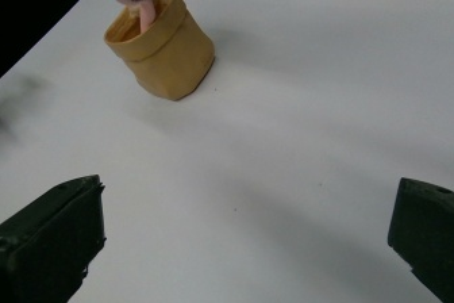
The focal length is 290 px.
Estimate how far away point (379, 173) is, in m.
0.18
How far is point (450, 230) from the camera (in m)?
0.07
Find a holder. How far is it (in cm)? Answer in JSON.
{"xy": [161, 48], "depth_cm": 25.0}
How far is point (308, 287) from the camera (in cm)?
16.8
